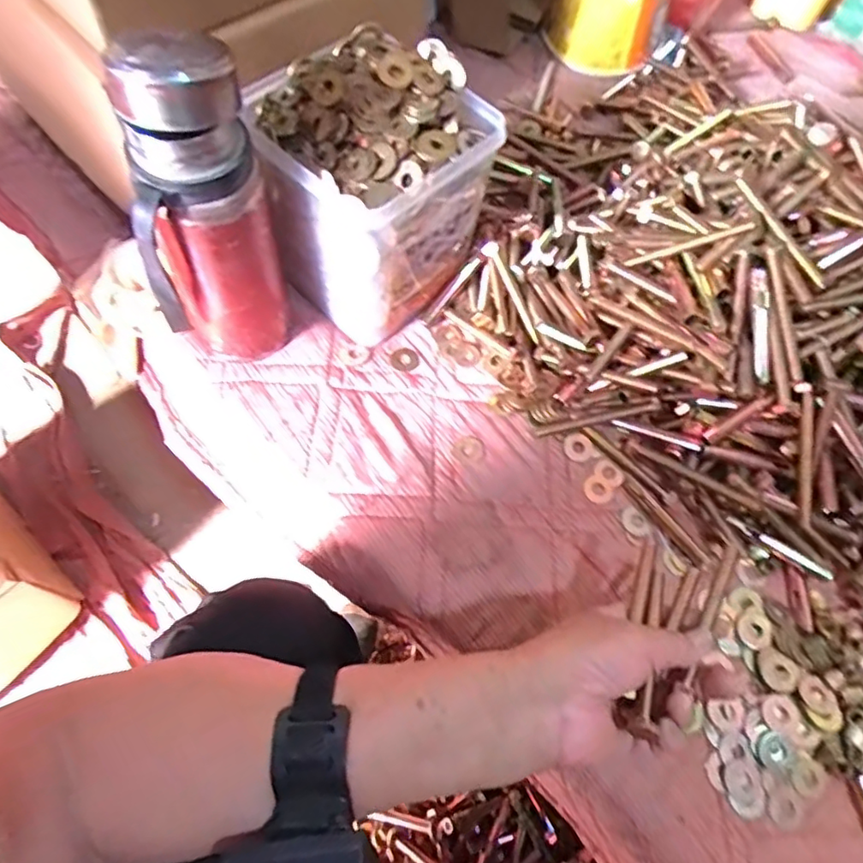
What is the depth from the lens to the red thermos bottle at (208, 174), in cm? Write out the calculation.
Opposite edges: (163, 29), (231, 356)
Physical span parallel to the image plane ≈ 23.6 cm
Apparent span = √((231 - 163)² + (356 - 29)²) = 334 px
Focal length ≈ 580 px
Depth = focal length × physical span / apparent span = 580 × 23.6 / 334 = 41.0 cm
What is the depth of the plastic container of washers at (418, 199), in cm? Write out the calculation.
Opposite edges: (374, 26), (374, 346)
Physical span parallel to the image plane ≈ 26.2 cm
Apparent span = 346 - 26 = 320 px
Depth = focal length × physical span / apparent span = 580 × 26.2 / 320 = 47.5 cm
